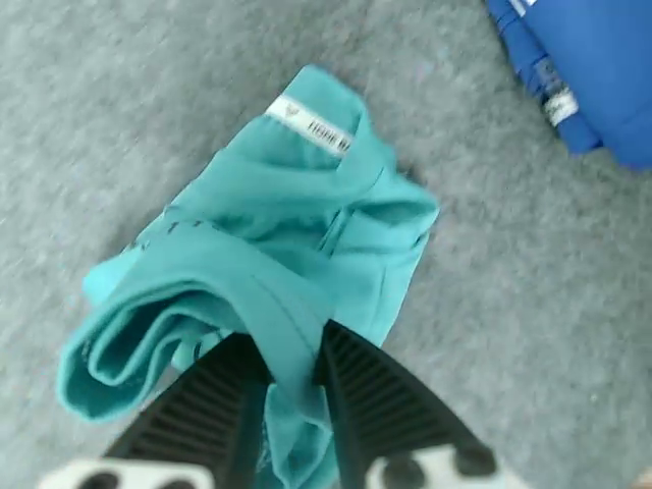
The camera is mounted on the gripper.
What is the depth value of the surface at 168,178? Roughly 22.9 cm.
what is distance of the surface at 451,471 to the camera 7.3 cm.
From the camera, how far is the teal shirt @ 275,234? Close to 18.8 cm.
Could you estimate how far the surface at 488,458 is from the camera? Around 7.5 cm.
